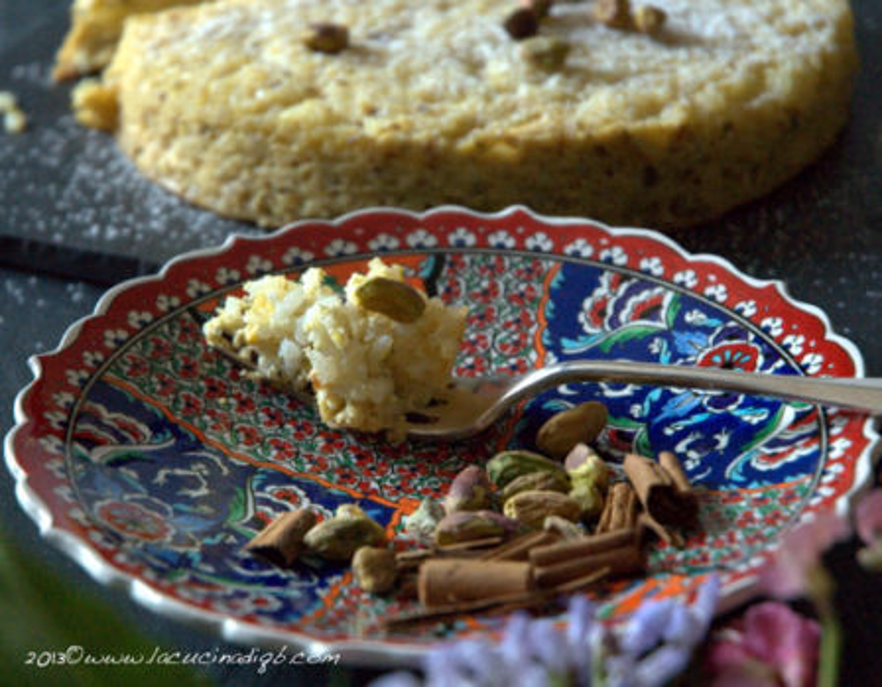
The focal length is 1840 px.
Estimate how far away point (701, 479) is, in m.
0.39
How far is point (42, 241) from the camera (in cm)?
55.6
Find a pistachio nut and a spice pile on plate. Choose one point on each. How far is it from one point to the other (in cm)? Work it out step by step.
Pistachio nut: at (540, 508), depth ≈ 37.9 cm
Spice pile on plate: at (506, 528), depth ≈ 37.0 cm
Difference across the image ≈ 0.8 cm
Depth difference = 37.9 - 37.0 = 0.9 cm
Distance = √(difference across the image² + depth difference²) = √(0.8² + 0.9²) = 1.2 cm
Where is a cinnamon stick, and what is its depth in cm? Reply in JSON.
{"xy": [497, 601], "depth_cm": 34.5}
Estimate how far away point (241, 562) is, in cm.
36.8
